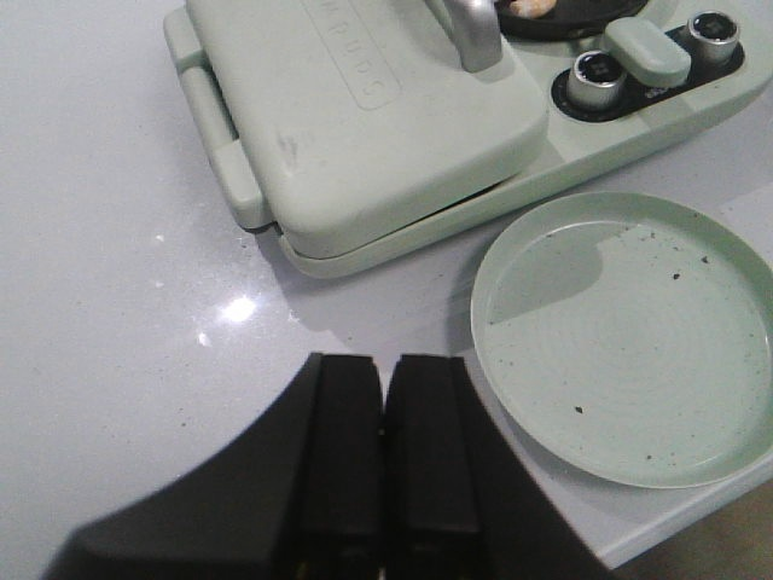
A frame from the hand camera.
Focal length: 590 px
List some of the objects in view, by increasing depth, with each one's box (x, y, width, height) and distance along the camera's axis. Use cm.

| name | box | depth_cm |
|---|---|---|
| light green sandwich maker | [164, 0, 609, 277] | 32.9 |
| light green plate | [472, 192, 301, 296] | 36.0 |

